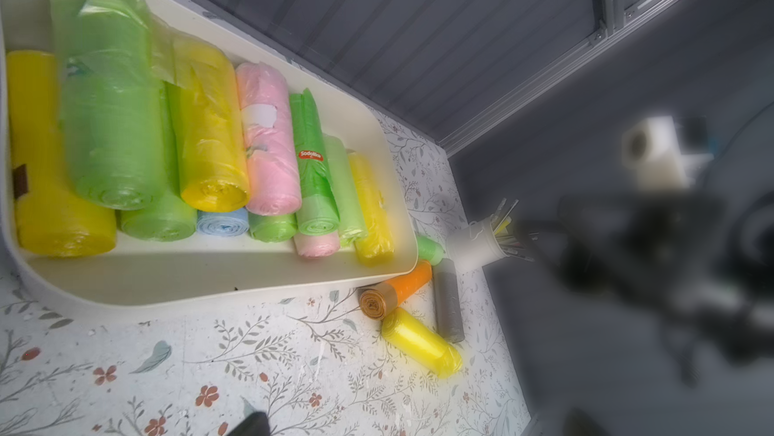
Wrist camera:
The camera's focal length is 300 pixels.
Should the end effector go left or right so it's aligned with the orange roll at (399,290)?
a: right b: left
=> b
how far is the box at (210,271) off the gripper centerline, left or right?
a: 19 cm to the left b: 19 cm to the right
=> a
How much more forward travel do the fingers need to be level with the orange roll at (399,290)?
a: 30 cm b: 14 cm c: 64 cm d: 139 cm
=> a
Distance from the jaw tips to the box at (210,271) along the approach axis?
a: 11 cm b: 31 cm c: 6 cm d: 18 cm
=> d
